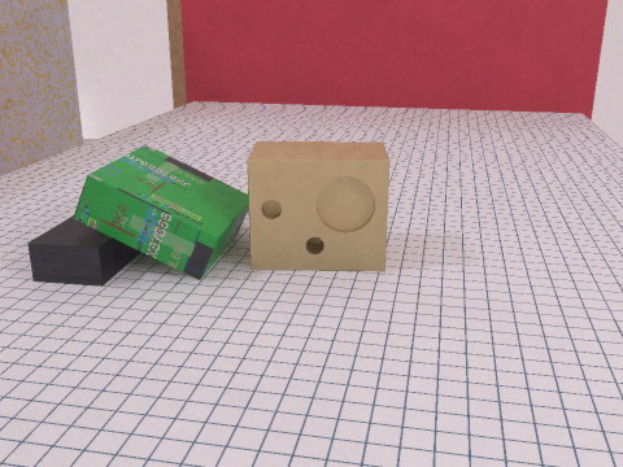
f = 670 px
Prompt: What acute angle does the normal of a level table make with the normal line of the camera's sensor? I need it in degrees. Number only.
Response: 71

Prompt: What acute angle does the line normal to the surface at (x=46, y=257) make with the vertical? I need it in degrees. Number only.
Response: 90

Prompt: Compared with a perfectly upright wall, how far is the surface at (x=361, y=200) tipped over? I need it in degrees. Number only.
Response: 0

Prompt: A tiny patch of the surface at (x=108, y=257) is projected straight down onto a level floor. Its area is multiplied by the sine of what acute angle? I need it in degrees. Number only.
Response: 0

